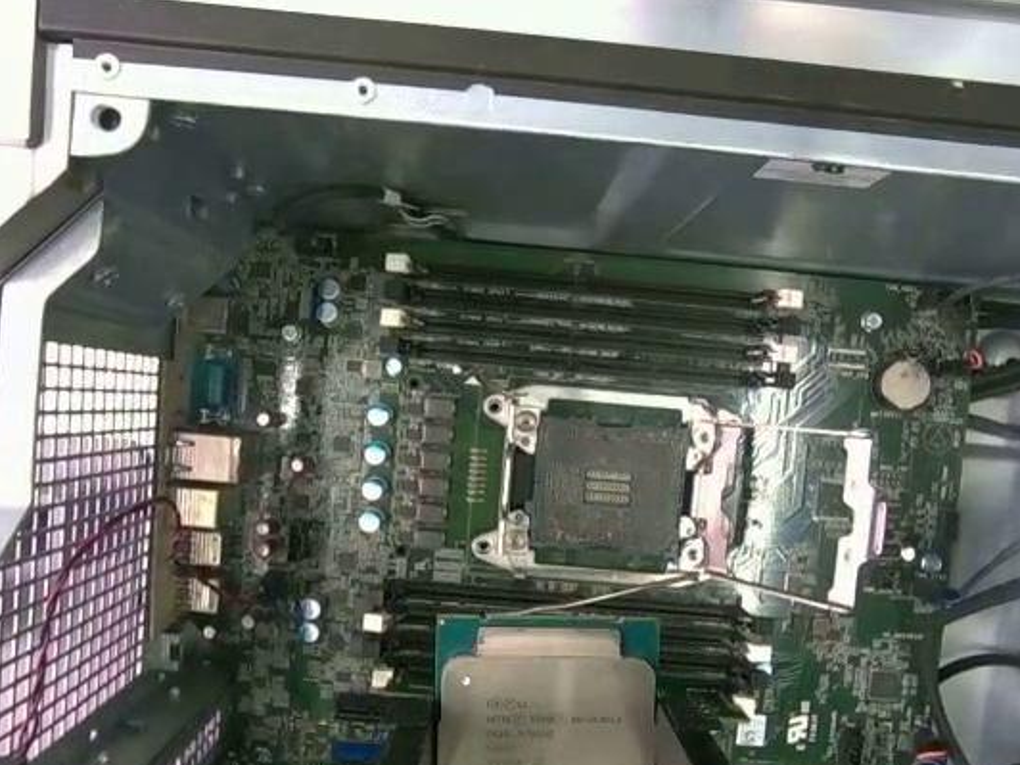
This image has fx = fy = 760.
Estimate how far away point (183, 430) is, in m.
0.277
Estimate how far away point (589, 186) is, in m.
0.209
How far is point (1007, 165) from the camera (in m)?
0.154
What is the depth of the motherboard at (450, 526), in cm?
30.0
